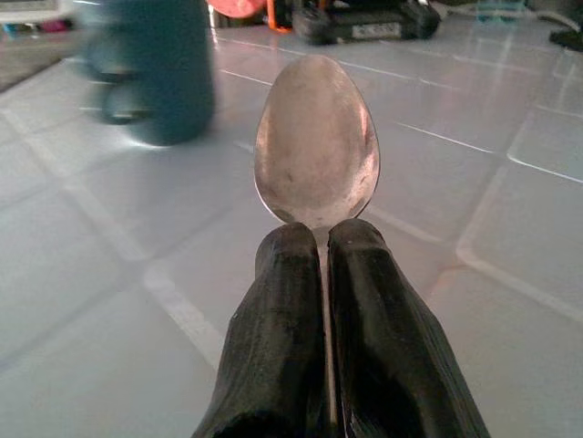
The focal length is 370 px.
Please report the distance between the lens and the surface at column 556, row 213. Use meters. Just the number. 0.171
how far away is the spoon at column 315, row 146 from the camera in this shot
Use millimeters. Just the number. 125
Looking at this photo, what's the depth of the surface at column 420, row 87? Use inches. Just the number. 13.0
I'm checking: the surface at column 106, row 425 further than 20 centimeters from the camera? No
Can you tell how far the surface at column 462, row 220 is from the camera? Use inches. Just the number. 6.7
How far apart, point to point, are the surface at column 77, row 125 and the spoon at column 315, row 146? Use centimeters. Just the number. 27.0
